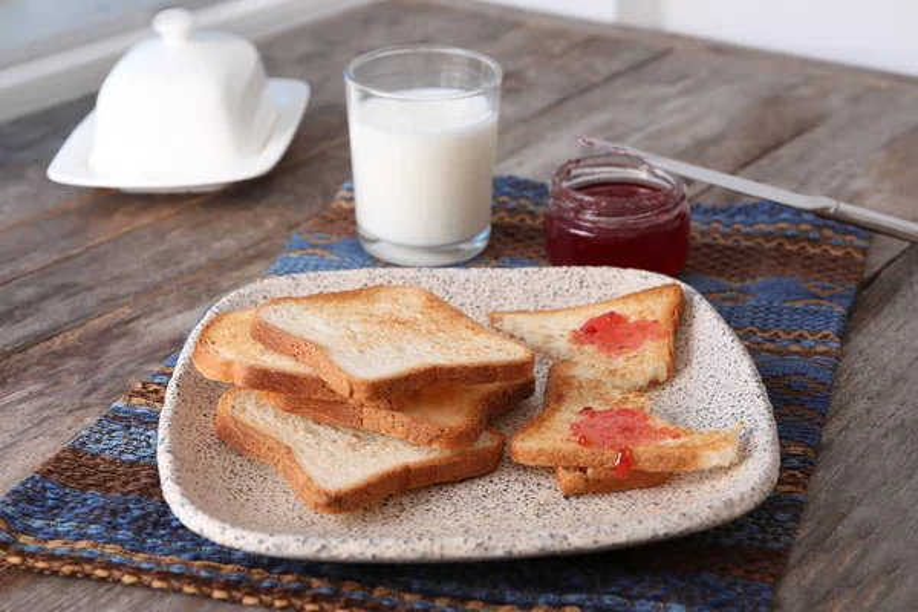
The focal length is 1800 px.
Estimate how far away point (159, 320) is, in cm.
88.7
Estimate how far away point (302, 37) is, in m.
1.296
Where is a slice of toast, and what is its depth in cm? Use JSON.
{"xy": [343, 456], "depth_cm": 72.1}
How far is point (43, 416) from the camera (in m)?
0.802
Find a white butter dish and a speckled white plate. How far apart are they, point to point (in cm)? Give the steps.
White butter dish: pixel (182, 117), depth ≈ 98.9 cm
Speckled white plate: pixel (502, 493), depth ≈ 72.5 cm
Gap in the image plane ≈ 24.7 cm
Depth gap = 98.9 − 72.5 = 26.4 cm
Total distance = √(gap in the image plane² + depth gap²) = √(24.7² + 26.4²) = 36.2 cm
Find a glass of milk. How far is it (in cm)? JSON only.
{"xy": [423, 152], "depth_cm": 90.0}
